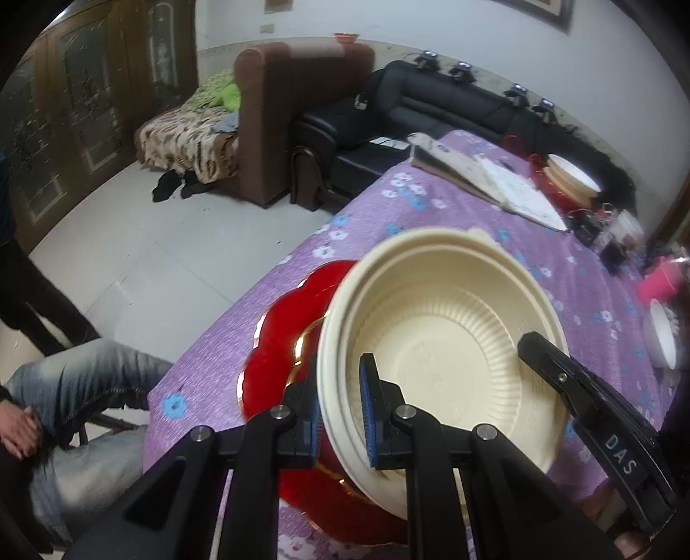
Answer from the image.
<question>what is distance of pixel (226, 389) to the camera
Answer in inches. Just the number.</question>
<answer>6.4</answer>
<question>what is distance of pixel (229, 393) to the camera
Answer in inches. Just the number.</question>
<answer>6.4</answer>
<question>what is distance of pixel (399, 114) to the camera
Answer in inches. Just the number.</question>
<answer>49.4</answer>
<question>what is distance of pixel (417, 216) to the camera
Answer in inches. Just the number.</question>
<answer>12.3</answer>
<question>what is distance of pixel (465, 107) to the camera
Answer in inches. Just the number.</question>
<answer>42.6</answer>
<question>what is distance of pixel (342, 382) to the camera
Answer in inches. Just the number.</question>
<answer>3.6</answer>
